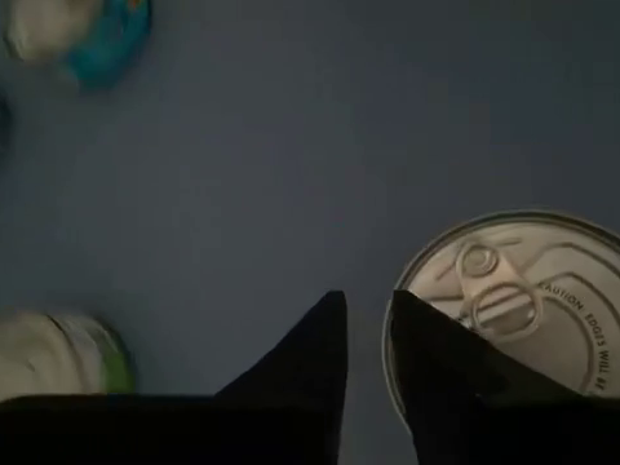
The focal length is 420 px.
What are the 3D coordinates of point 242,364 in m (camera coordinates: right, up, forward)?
(-0.030, -0.059, 0.186)

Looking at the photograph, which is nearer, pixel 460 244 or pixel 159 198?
pixel 460 244

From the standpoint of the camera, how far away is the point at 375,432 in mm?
159

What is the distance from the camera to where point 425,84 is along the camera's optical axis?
18.5 centimetres

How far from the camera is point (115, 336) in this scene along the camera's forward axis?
0.21m

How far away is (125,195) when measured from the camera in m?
0.24

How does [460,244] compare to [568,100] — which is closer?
[460,244]

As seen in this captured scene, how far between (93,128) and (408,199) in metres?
0.20

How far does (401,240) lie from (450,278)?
4.5 cm

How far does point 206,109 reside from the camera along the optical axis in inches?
9.09

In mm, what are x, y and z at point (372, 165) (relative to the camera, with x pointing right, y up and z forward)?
(28, 29, 186)

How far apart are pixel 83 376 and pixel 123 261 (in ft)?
0.22

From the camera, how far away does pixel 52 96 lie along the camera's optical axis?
0.28 meters

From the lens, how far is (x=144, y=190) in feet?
0.77

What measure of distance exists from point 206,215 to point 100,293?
2.92 inches

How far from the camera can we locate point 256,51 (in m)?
0.23

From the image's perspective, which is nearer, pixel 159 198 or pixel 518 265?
pixel 518 265
